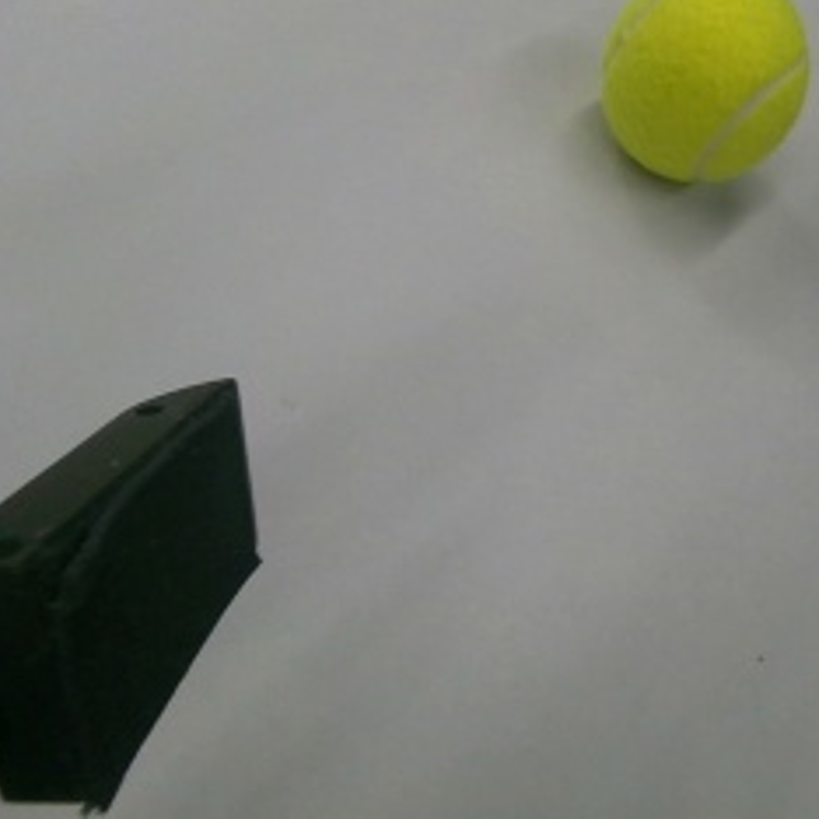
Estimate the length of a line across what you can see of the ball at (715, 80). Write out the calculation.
Actual size ≈ 6.3 cm
Endpoints: (603, 80), (810, 80)
Size in the image = 810 - 603 = 207 px
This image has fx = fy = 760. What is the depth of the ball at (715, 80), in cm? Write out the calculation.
Depth = focal length × actual size / size in the image = 760 × 6.3 / 207 = 23.1 cm
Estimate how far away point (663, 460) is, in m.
0.219
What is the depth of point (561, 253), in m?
0.240
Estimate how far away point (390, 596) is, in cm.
17.9
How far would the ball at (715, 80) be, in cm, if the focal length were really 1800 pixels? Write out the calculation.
Depth = focal length × actual size / size in the image = 1800 × 6.3 / 207 = 54.8 cm
